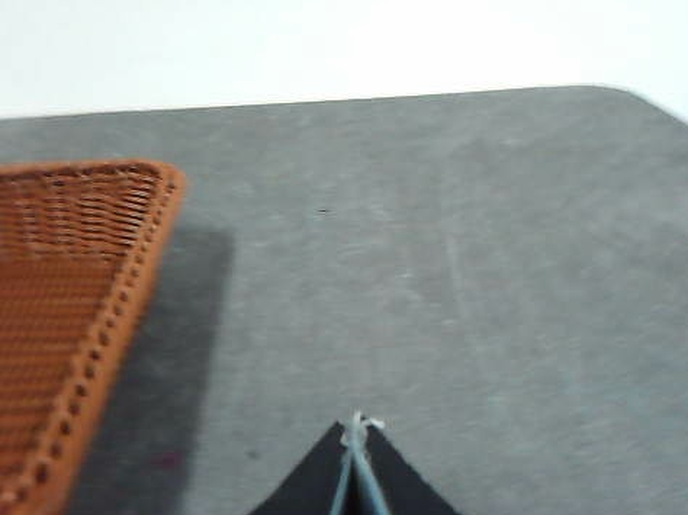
What forward distance along the gripper's pointing direction separates the fingertips from the wide reddish-brown woven wicker basket @ <0, 357>?
a. 327mm
b. 190mm
c. 562mm
Answer: b.
You're trying to reach the wide reddish-brown woven wicker basket @ <0, 357>. Move left or right?
a. left
b. right
Answer: a.
